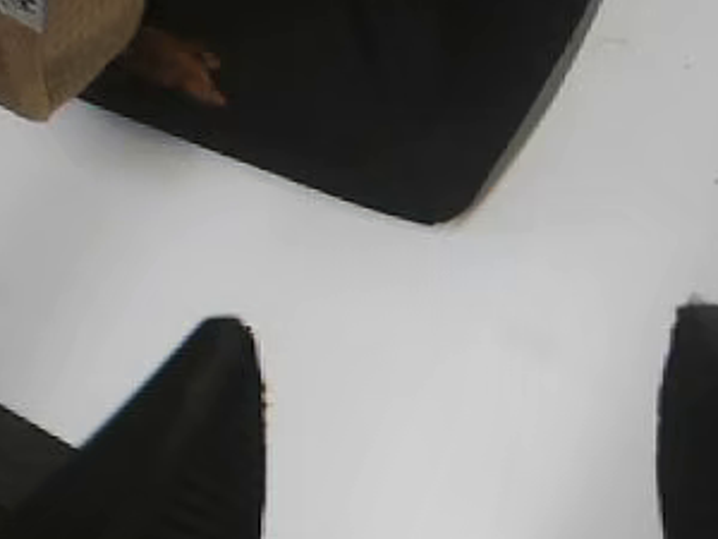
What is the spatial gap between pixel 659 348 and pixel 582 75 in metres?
0.09

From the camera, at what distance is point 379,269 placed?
0.36 metres

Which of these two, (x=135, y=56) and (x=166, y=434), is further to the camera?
(x=135, y=56)

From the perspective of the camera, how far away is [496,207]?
35.8 centimetres

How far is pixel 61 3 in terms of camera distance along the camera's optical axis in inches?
11.47

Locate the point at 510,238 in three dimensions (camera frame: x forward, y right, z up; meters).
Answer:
(0.354, 0.046, 0.009)

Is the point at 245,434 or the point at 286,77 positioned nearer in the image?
the point at 245,434

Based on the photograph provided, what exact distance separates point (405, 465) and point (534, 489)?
37mm

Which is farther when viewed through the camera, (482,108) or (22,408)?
(22,408)

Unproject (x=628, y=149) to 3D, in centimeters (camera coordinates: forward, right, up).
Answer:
(35.3, 8.2, 3.6)

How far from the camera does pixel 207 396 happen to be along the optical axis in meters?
0.10

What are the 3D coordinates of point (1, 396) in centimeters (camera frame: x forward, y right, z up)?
(37.9, -10.8, -3.8)

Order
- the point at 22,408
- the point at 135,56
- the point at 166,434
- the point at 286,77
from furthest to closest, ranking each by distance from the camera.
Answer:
the point at 22,408 > the point at 135,56 > the point at 286,77 > the point at 166,434

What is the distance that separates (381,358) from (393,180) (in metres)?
0.06

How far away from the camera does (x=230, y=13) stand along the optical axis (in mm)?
281

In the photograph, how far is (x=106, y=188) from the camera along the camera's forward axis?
393 mm

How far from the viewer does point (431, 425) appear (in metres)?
0.34

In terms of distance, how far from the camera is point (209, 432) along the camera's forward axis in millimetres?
101

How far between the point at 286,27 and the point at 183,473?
19.6 cm

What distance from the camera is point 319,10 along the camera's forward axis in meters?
0.26

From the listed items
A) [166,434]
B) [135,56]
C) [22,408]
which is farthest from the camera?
[22,408]

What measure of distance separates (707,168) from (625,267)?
39 mm
